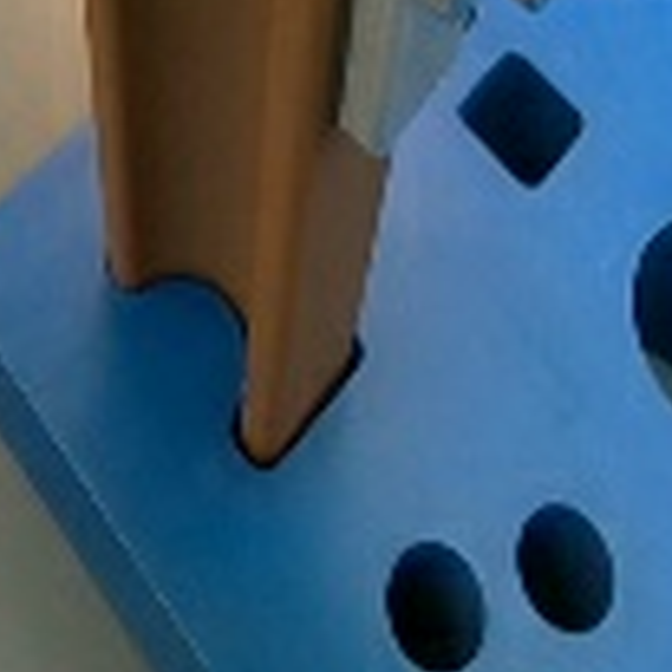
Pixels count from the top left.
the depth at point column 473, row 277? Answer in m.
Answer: about 0.219 meters
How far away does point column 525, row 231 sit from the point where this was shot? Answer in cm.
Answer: about 22.5 centimeters
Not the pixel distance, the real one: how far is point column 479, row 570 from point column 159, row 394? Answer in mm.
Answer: about 64 millimeters
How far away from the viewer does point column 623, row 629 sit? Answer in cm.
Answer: about 19.7 centimeters
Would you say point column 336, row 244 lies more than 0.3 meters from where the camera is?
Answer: no
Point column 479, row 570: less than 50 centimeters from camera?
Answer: yes
